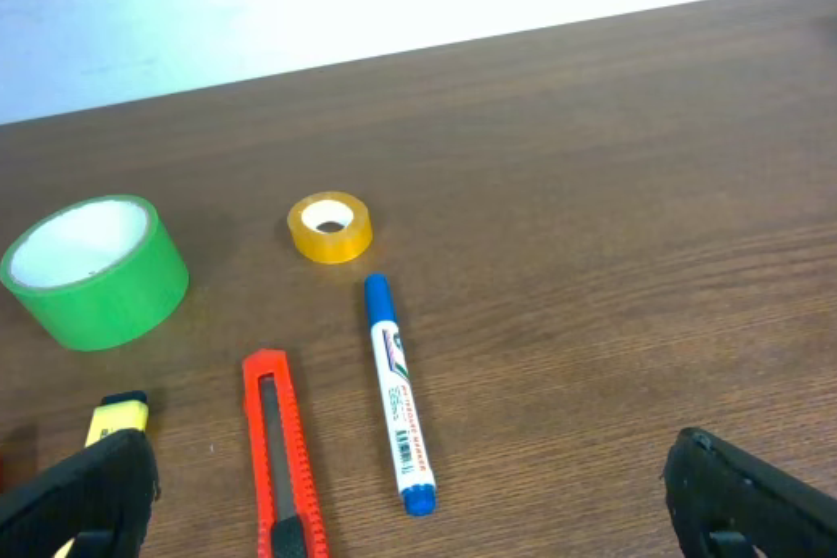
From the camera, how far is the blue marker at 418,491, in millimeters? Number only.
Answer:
213
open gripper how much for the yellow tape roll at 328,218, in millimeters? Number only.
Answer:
50
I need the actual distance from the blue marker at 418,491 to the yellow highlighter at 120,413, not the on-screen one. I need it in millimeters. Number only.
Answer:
155
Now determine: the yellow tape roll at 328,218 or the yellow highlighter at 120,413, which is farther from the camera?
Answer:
yellow tape roll
